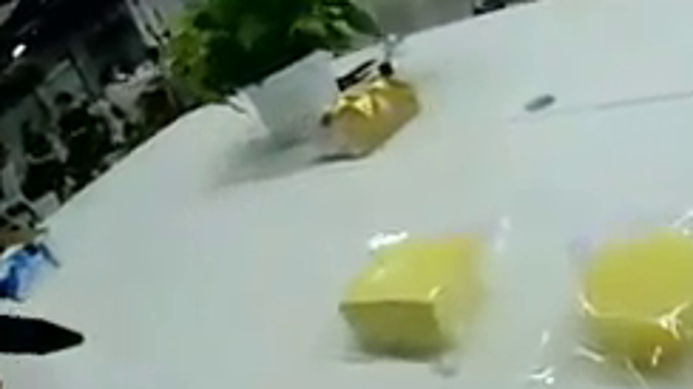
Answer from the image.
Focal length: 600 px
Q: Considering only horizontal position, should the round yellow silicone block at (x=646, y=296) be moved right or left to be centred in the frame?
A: left
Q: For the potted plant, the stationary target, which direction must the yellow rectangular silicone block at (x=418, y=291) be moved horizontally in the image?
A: left
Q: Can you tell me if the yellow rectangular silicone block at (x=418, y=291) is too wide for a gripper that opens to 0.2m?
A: No.
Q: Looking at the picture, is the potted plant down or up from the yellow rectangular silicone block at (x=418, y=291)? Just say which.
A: up
